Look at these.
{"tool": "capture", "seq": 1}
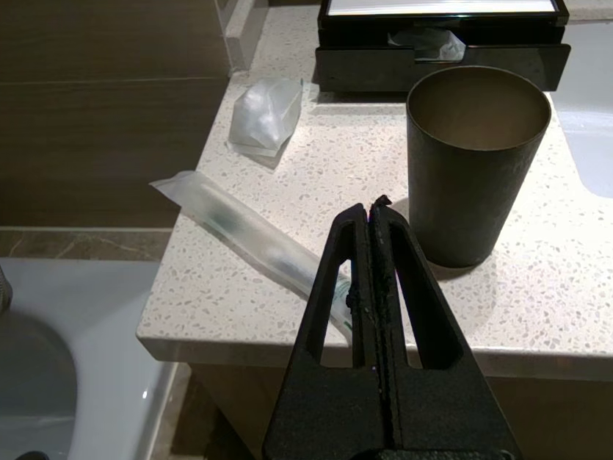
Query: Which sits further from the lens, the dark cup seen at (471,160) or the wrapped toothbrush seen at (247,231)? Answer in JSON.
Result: {"value": "wrapped toothbrush"}
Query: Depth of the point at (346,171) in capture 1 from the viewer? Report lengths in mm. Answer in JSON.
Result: {"value_mm": 394}
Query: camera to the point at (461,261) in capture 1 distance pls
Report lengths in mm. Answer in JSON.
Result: {"value_mm": 311}
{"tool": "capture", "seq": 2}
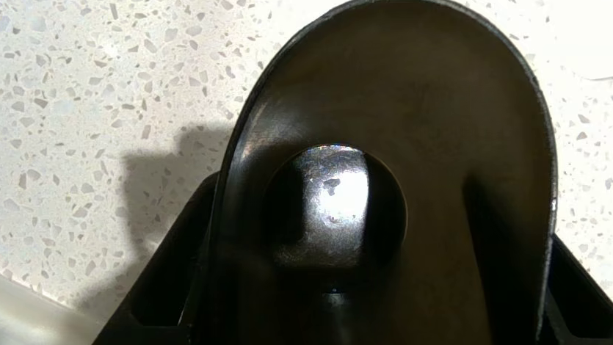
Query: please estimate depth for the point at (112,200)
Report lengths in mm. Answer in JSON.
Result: {"value_mm": 185}
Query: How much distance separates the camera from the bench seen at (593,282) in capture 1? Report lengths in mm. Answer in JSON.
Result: {"value_mm": 300}
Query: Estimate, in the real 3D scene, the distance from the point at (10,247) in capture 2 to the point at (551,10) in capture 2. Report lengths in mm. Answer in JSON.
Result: {"value_mm": 233}
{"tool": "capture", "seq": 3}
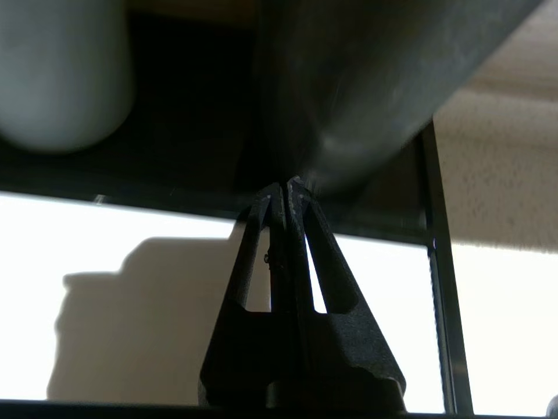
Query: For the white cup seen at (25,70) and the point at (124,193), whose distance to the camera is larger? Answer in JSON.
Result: {"value": "point at (124,193)"}
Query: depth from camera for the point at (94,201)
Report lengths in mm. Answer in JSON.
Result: {"value_mm": 140}
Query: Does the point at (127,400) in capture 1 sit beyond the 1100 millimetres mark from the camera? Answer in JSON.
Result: {"value": false}
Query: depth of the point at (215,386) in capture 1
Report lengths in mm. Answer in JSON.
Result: {"value_mm": 416}
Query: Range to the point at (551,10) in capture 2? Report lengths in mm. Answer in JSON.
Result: {"value_mm": 195}
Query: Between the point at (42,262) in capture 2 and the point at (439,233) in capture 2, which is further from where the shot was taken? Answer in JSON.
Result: {"value": "point at (42,262) in capture 2"}
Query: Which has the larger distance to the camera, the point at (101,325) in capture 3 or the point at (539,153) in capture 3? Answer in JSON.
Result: {"value": "point at (539,153) in capture 3"}
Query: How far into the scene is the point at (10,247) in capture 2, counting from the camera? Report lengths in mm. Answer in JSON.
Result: {"value_mm": 183}
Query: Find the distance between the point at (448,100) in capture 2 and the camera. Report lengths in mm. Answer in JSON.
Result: {"value_mm": 82}
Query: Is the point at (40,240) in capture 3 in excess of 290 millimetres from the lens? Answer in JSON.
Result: {"value": false}
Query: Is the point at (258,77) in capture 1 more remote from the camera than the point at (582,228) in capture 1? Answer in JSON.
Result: {"value": true}
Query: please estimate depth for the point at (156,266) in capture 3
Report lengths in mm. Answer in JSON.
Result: {"value_mm": 134}
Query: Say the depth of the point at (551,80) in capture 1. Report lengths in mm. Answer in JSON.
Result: {"value_mm": 402}
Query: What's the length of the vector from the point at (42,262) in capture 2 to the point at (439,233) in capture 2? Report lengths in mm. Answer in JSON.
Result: {"value_mm": 156}
